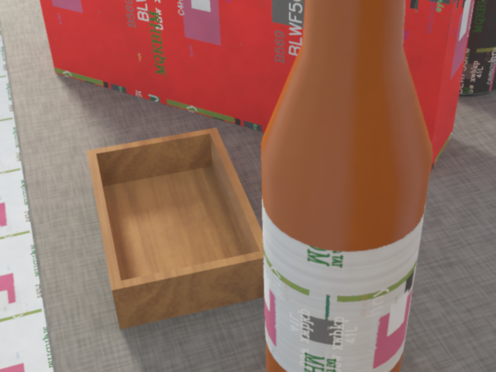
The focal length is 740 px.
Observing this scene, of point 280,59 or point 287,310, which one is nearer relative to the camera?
point 287,310

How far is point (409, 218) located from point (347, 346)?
0.06 metres

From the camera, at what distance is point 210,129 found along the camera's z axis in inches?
18.49

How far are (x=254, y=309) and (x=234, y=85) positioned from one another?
0.586ft

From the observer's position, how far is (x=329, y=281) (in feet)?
0.86

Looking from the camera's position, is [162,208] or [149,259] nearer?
[149,259]

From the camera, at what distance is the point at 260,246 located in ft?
1.25

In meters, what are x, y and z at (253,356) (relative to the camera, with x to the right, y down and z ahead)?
(0.003, 0.084, 0.362)

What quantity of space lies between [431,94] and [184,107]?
187 mm

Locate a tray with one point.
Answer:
[175, 227]

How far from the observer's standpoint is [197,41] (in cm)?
50.0

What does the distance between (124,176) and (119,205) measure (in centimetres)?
2.4

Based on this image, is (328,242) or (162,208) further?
(162,208)

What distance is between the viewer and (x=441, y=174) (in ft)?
1.55

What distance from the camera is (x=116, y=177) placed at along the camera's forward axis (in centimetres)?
46.7

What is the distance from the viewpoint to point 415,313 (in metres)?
0.38

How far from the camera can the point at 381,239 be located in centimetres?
25.1

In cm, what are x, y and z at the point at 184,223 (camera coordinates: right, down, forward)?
(-3.7, 2.2, 43.8)
